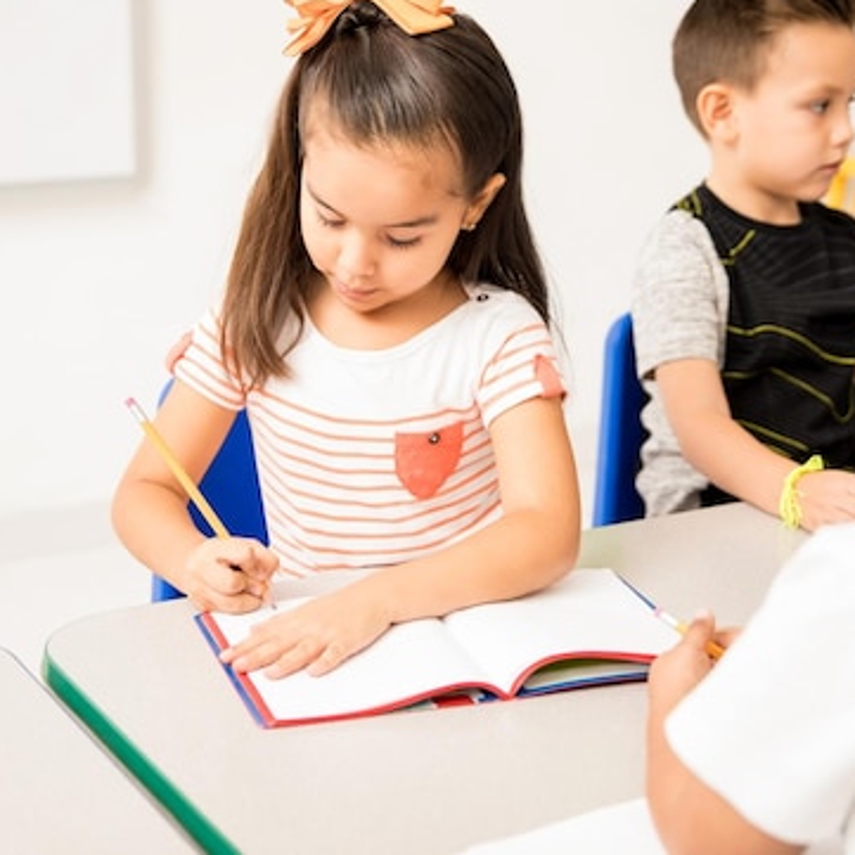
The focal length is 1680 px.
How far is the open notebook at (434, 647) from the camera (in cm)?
125.7
